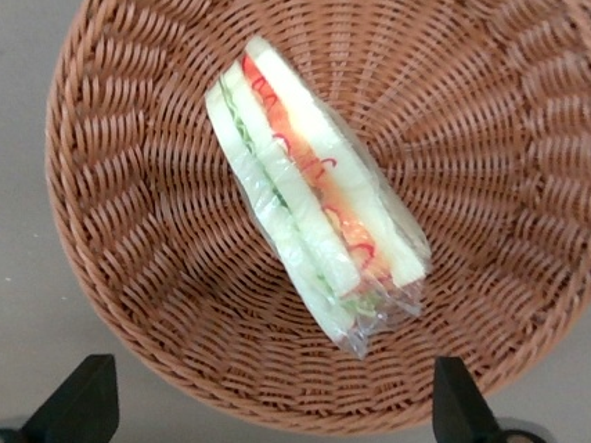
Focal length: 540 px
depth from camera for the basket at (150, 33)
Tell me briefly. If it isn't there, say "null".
Approximately 27.4 cm.

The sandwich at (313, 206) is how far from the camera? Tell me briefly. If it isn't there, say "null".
Approximately 22.2 cm.

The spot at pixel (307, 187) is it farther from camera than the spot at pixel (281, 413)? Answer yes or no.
No.

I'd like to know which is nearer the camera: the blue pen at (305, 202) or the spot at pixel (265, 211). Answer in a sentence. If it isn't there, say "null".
null

